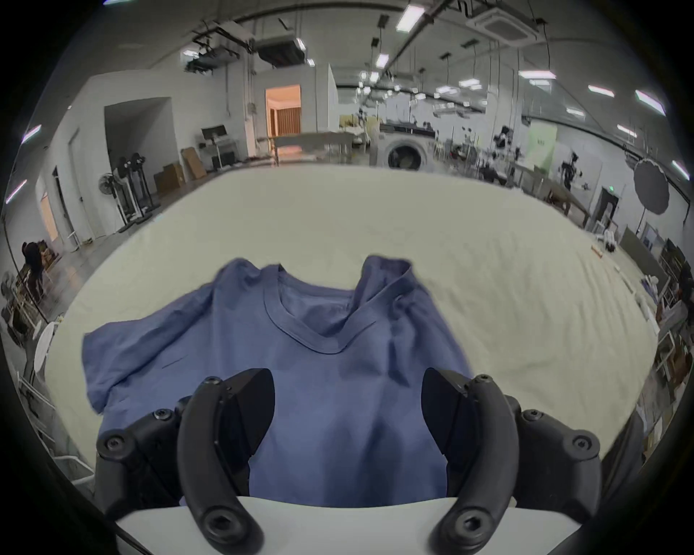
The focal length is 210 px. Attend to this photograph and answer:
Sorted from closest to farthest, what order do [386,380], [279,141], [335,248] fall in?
[386,380] → [335,248] → [279,141]

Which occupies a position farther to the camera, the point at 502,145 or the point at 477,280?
the point at 502,145

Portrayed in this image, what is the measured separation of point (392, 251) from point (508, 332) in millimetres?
209

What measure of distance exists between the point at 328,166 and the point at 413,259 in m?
0.772

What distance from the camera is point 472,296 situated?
0.247 metres

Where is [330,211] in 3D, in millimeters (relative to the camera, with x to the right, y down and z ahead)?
(-37, -144, 432)

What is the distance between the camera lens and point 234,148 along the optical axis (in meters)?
4.698

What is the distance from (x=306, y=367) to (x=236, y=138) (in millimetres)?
6923

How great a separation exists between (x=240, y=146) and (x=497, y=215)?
6.764m

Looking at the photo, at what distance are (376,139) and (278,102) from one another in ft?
18.925

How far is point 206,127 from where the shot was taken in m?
3.667

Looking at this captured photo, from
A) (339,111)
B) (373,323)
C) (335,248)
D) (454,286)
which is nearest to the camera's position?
(373,323)

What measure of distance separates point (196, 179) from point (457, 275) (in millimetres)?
5681

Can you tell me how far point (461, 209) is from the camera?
19.71 inches

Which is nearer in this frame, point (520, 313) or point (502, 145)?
point (520, 313)

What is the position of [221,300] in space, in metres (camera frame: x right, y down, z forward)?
(-0.143, 0.026, 0.204)

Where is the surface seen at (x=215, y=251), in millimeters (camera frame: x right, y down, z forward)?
(-231, -46, 311)

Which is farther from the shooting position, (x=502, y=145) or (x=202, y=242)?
(x=502, y=145)

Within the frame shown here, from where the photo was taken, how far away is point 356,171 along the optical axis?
0.770 meters

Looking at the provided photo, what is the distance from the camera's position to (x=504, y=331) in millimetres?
199

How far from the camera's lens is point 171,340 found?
0.567ft

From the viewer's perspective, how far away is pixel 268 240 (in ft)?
1.107

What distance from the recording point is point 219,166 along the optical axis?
4260 mm
